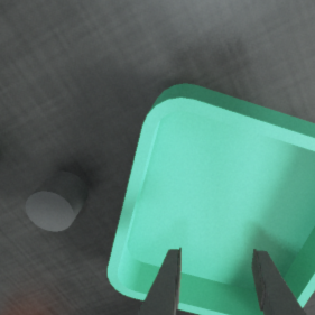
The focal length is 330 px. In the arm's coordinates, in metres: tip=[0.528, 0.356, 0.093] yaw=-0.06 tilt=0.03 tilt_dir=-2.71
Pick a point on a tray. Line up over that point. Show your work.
Tray: at (237, 201)
Where the gripper would land: (215, 208)
Offset right in the picture ≈ 0.012 m
Offset up in the picture ≈ 0.006 m
Picture right, in the arm's axes = (cos(yaw), sin(yaw)) = (cos(-0.06), sin(-0.06)) = (0.998, -0.060)
Picture up, in the arm's axes = (-sin(yaw), cos(yaw)) = (0.060, 0.998)
Move = offset right × picture right + offset up × picture up = 0.012 × (0.998, -0.060) + 0.006 × (0.060, 0.998) = (0.012, 0.005) m
Goal = tip + move = (0.528, 0.356) + (0.012, 0.005) = (0.540, 0.361) m
Length of the move = √(0.012² + 0.005²) = 0.013 m
Lined up before moving (within 0.02 m)? 0.013 < 0.02, so yes
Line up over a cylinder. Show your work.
Cylinder: at (57, 201)
Where the gripper would land: (215, 208)
Offset right in the picture ≈ -0.078 m
Offset up in the picture ≈ 0.012 m
Picture right, in the arm's axes = (cos(yaw), sin(yaw)) = (cos(-0.06), sin(-0.06)) = (0.998, -0.060)
Picture up, in the arm's axes = (-sin(yaw), cos(yaw)) = (0.060, 0.998)
Move = offset right × picture right + offset up × picture up = -0.078 × (0.998, -0.060) + 0.012 × (0.060, 0.998) = (-0.077, 0.017) m
Goal = tip + move = (0.528, 0.356) + (-0.077, 0.017) = (0.451, 0.373) m
Length of the move = √((-0.077)² + 0.017²) = 0.079 m
Lined up before moving (within 0.02 m)? 0.079 ≥ 0.02, so no
